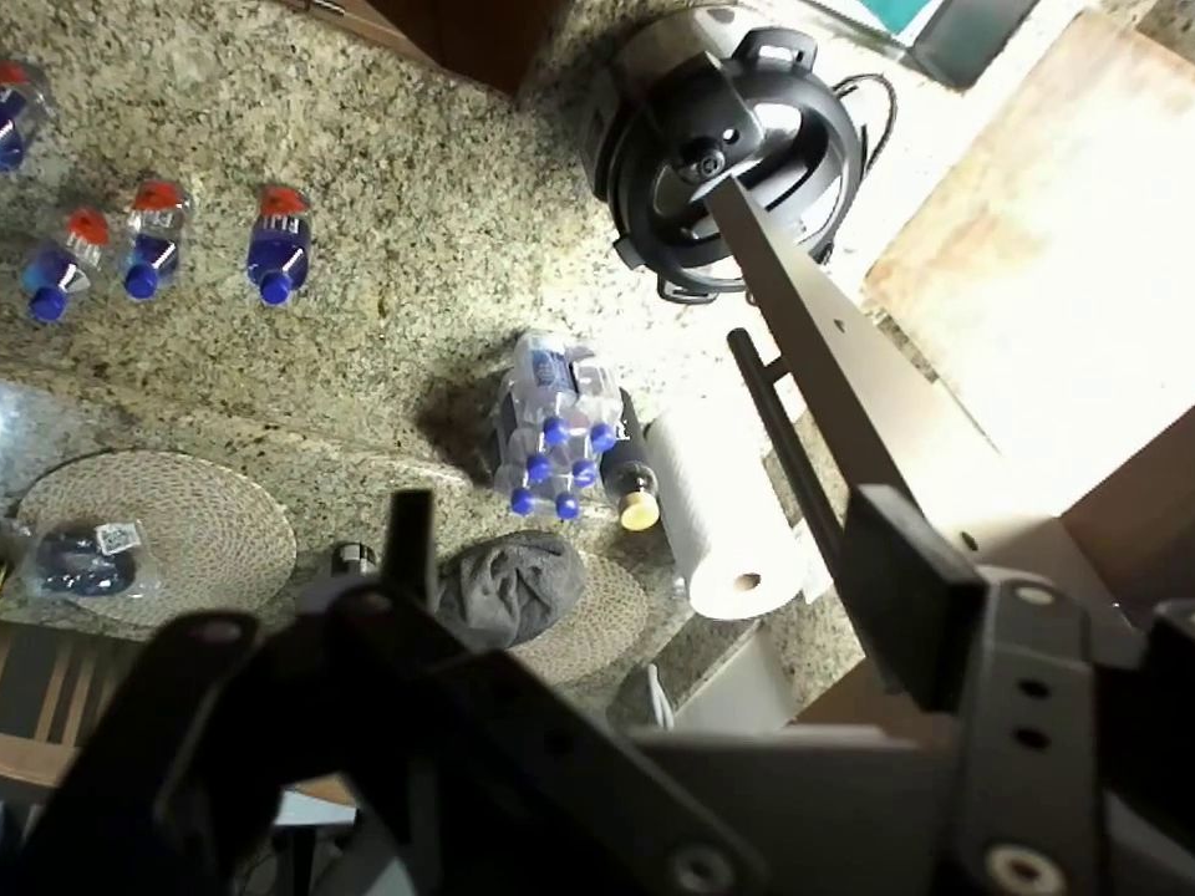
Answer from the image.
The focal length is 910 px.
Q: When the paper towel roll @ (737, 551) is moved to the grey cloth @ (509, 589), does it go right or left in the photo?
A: left
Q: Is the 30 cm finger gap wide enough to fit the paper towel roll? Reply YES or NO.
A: YES.
